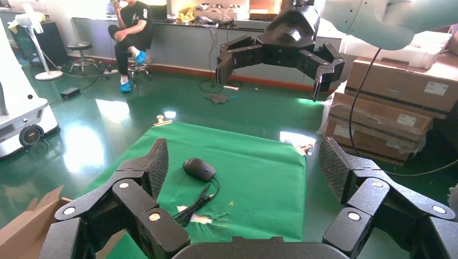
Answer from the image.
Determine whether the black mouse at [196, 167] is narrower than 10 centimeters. Yes.
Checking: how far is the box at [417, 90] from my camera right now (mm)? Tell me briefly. From the viewpoint of this photo, the box at [417, 90] is 1509 millimeters away.
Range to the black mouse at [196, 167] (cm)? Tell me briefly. The black mouse at [196, 167] appears at a camera distance of 70.4 centimeters.
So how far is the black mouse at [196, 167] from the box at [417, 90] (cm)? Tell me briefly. Straight-line distance, the black mouse at [196, 167] to the box at [417, 90]: 158.8 centimeters.
